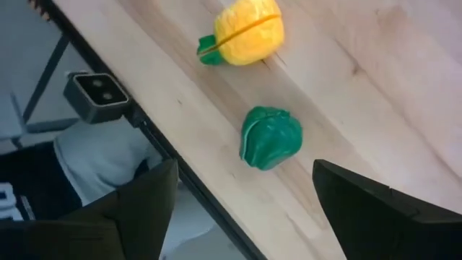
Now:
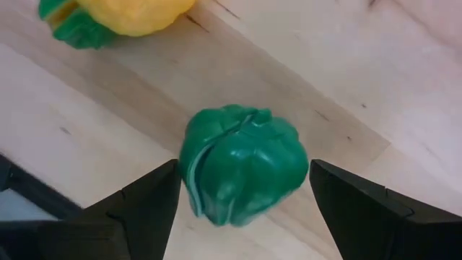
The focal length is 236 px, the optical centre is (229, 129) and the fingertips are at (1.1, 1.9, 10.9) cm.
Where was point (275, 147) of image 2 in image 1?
[288, 129]
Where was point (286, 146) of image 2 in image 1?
[293, 130]
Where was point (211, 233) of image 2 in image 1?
[242, 179]
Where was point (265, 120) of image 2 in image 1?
[286, 115]
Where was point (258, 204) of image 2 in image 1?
[273, 153]
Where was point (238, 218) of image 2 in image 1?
[263, 161]
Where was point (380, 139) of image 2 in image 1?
[347, 143]
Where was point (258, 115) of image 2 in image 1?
[283, 113]
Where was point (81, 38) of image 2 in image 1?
[209, 60]
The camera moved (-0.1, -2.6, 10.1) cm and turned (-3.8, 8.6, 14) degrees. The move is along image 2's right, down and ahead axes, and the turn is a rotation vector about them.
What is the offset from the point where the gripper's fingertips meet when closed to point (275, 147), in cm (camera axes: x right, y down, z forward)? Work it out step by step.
In image 1: (288, 129)
Lens distortion: small
With the camera's turn undone = (288, 129) rotated by (3.8, -8.6, -14) degrees = (248, 104)
Shift in y = 104 - 147 = -43 px
Pixels from centre = 104 - 129 = -25 px
Depth = (focal length * move down - pixels from centre * move ahead) / shift = (236 * (-2.6) - (-25) * 10.1) / (-43) = (-613.6 - (-252.5)) / (-43) = -361.1 / (-43) = 8.4 cm
Right of the camera = (x - centre x) * depth / focal length = (275 - 229) * 8.4 / 236 = 1.6 cm
Down from the camera = (y - centre y) * depth / focal length = (147 - 129) * 8.4 / 236 = 0.6 cm
Offset = (right, down, depth) - fingertips = (1.6, 0.6, 8.4) - (1.1, 1.9, 10.9) = (0.5, -1.3, -2.5) cm
Would closing now pinch that exact spot? no
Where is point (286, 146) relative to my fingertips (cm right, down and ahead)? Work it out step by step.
In image 1: (293, 130)
Lens distortion: small
With the camera's turn undone = (293, 130) rotated by (3.8, -8.6, -14) degrees = (253, 104)
Shift in y = 104 - 146 = -42 px
Pixels from centre = 104 - 129 = -25 px
Depth = (focal length * move down - pixels from centre * move ahead) / shift = (236 * (-2.6) - (-25) * 10.1) / (-42) = (-613.6 - (-252.5)) / (-42) = -361.1 / (-42) = 8.6 cm
Right of the camera = (x - centre x) * depth / focal length = (286 - 229) * 8.6 / 236 = 2.1 cm
Down from the camera = (y - centre y) * depth / focal length = (146 - 129) * 8.6 / 236 = 0.6 cm
Offset = (right, down, depth) - fingertips = (2.1, 0.6, 8.6) - (1.1, 1.9, 10.9) = (1.0, -1.3, -2.3) cm
Would closing now pinch that exact spot? no
